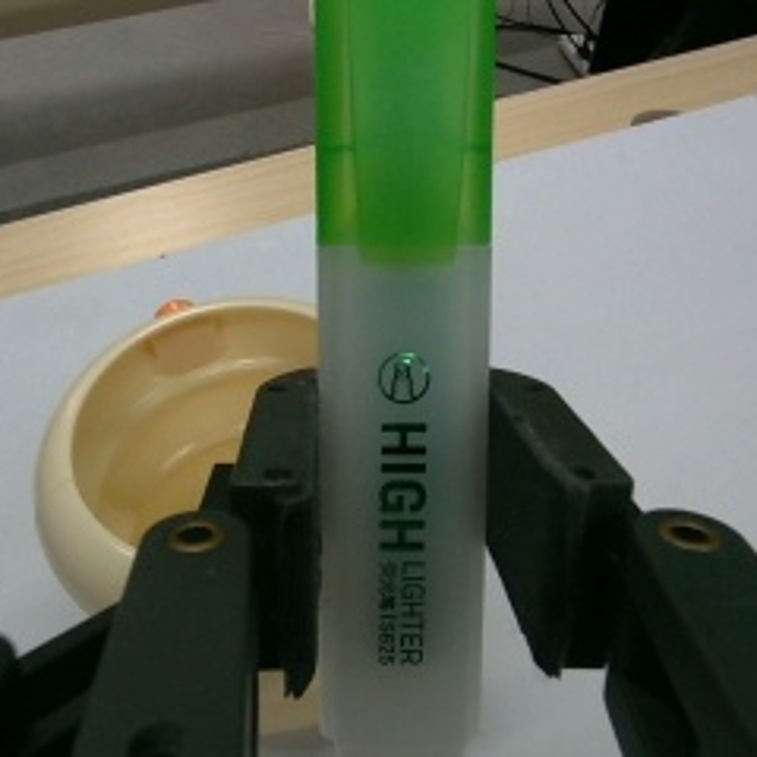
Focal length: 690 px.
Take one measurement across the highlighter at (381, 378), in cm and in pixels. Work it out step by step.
True span: about 2.1 cm
Edge pixels: (320, 378), (487, 378)
Span in pixels = 487 - 320 = 167 px
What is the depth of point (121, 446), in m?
0.199
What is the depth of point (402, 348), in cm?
8.5
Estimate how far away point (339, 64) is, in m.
0.079
